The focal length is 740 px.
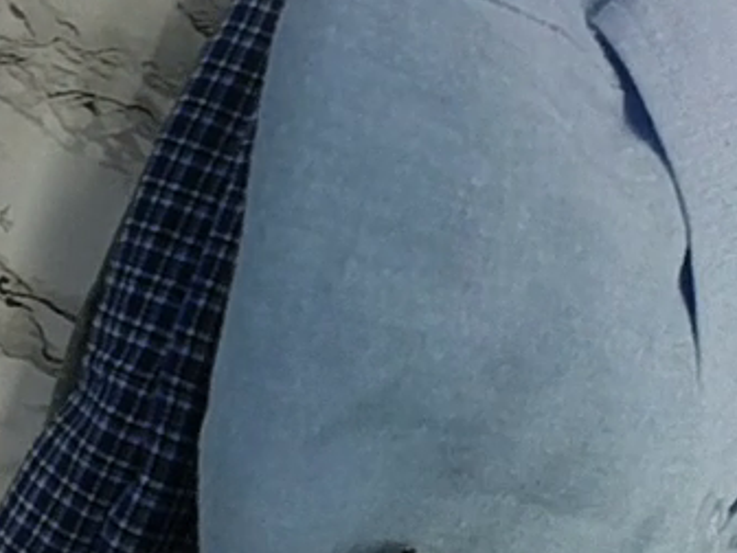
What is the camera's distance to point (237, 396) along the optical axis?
8.6 centimetres

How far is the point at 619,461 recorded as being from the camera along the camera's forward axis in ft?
0.34

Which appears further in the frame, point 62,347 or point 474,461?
point 62,347

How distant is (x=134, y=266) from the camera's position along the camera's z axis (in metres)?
0.14

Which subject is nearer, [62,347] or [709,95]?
[709,95]

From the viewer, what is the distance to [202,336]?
0.429 ft

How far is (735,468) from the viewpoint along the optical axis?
133 millimetres

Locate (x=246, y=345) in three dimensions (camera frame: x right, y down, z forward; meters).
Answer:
(-0.014, 0.008, 0.087)

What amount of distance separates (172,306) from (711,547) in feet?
0.40

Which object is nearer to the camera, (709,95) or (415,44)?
(415,44)

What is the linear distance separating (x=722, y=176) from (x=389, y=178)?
68mm

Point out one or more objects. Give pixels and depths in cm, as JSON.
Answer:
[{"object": "checked shirt", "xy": [145, 396], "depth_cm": 13.5}, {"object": "light blue shirt", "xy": [494, 330], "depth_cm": 9.6}]

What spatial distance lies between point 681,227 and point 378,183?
2.21 inches

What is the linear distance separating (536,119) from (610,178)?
1.7 cm

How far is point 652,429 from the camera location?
107mm

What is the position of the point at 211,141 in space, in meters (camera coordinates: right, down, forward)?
(-0.032, -0.027, 0.145)

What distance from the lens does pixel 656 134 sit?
11.4 centimetres

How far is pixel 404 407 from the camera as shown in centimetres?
9.1
